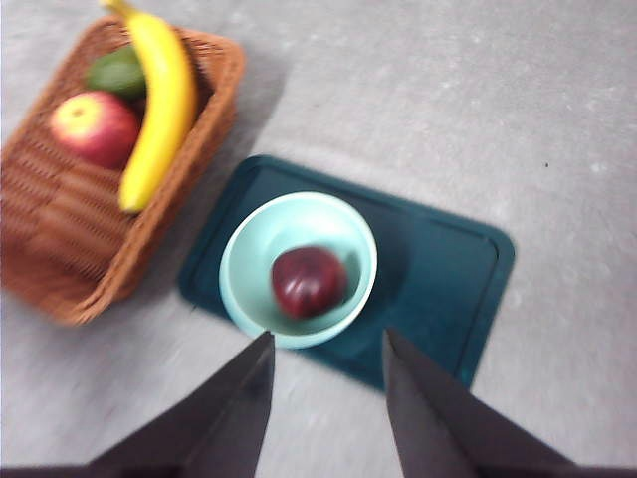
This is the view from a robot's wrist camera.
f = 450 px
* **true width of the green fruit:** 6 cm
